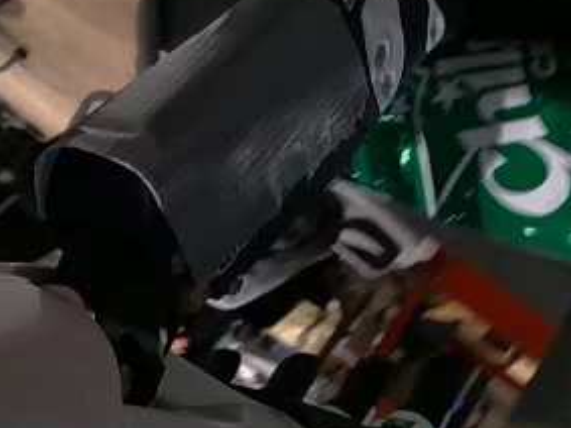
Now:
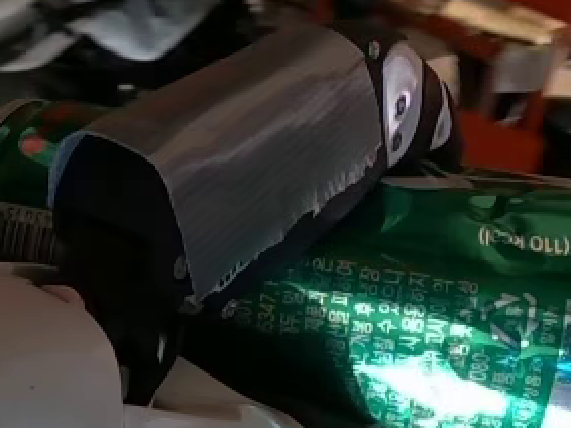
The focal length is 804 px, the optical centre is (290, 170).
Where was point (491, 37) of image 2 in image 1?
hidden
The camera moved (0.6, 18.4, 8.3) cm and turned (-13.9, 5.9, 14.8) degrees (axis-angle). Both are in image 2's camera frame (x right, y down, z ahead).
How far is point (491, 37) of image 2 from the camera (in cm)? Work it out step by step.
In image 1: hidden, so can't triangulate
Estimated depth ≈ 144.6 cm
